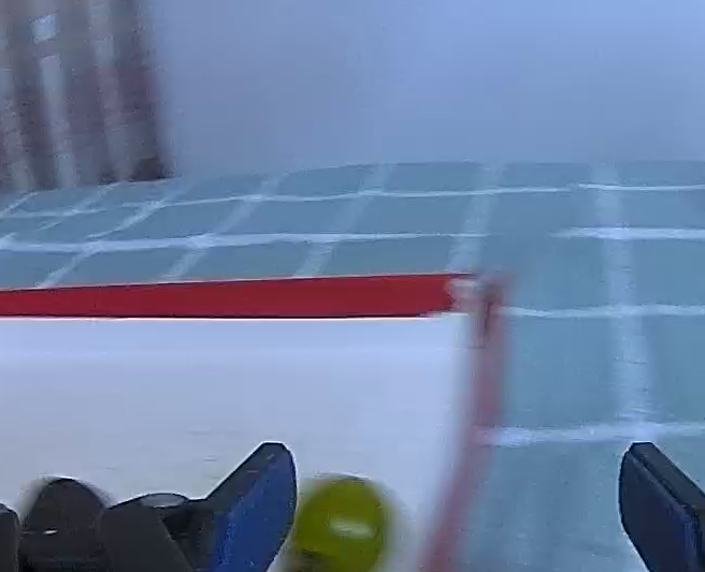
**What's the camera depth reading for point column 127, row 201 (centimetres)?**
67.9 centimeters.

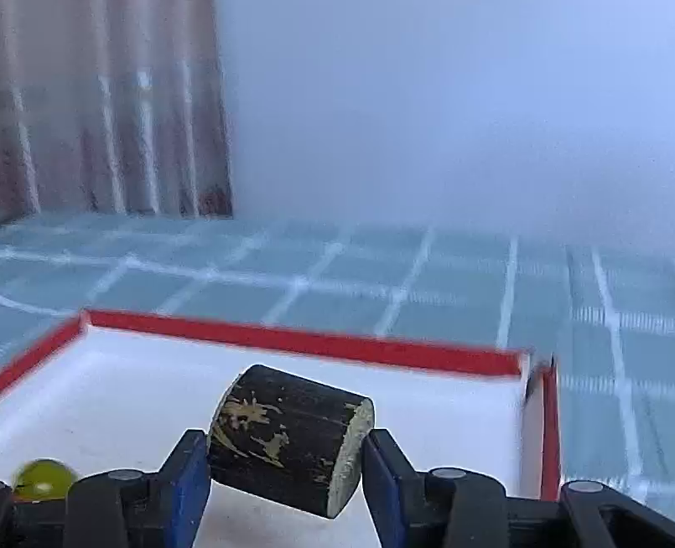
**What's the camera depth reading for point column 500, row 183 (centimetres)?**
112.7 centimeters.

